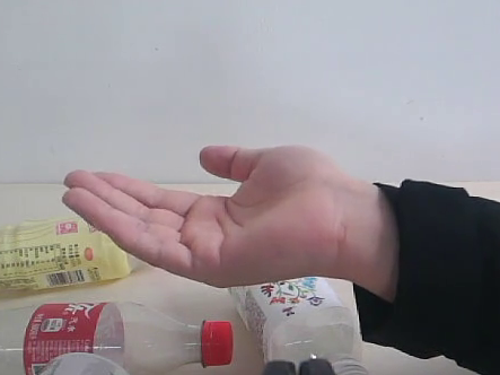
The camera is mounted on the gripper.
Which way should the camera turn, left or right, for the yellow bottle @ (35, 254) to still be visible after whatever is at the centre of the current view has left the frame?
left
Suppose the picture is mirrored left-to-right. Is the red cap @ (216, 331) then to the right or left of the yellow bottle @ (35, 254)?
left
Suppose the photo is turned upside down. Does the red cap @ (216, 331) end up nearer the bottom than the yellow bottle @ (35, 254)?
no
